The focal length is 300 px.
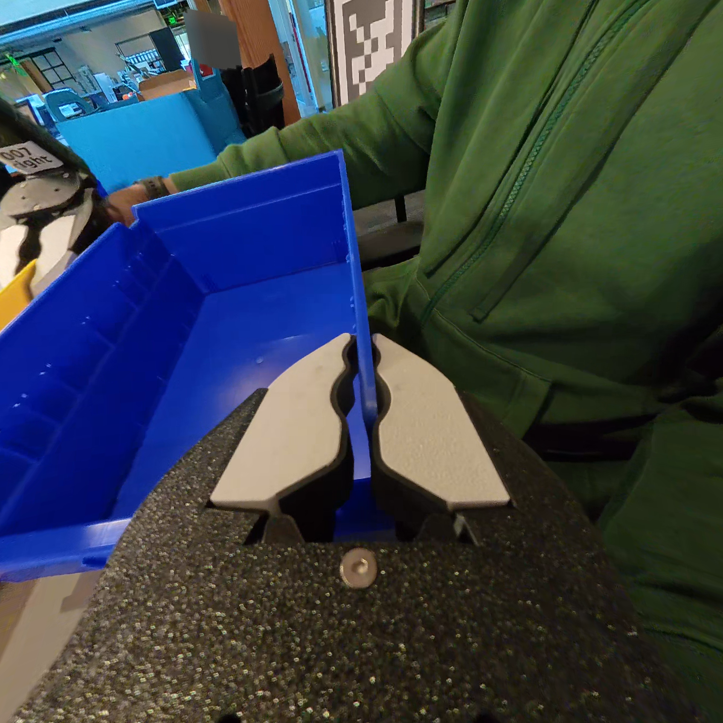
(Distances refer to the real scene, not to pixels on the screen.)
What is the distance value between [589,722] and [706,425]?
30.6 centimetres

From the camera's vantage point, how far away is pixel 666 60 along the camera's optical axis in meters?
0.174

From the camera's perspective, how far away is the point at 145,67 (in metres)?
4.599

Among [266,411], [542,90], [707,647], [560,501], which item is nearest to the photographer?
[560,501]

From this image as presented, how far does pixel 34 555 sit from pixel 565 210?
0.355 metres

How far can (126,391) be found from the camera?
0.769 ft

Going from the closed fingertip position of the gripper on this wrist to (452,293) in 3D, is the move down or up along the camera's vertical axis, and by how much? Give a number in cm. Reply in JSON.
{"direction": "up", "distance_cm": 5.6}

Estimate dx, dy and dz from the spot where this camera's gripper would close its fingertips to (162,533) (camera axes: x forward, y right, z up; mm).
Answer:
(-86, -37, -43)

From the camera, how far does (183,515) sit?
61 millimetres

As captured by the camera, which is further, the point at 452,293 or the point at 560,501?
the point at 452,293

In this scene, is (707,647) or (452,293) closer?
(707,647)

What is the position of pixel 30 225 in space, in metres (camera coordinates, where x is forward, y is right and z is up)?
(0.271, -0.295, 0.121)

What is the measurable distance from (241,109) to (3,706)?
141.4 centimetres

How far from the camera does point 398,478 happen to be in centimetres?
6.8

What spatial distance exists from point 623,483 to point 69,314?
0.450 metres

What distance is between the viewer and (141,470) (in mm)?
218

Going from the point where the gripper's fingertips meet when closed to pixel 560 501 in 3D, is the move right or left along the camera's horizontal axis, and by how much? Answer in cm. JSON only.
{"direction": "right", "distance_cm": 4.2}

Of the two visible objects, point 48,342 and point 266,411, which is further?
point 48,342

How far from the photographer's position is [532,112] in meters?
0.236

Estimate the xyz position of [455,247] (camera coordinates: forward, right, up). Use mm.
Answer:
(300, 93, 112)

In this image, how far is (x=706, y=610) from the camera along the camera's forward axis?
170mm

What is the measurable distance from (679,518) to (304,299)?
339 millimetres

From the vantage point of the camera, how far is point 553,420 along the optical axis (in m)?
0.263

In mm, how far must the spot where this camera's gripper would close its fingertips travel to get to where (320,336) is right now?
131

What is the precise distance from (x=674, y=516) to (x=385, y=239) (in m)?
0.482

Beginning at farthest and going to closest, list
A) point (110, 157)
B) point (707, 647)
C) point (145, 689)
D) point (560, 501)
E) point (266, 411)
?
1. point (110, 157)
2. point (707, 647)
3. point (266, 411)
4. point (560, 501)
5. point (145, 689)

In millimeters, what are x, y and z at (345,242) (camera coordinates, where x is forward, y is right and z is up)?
(327, -17, 128)
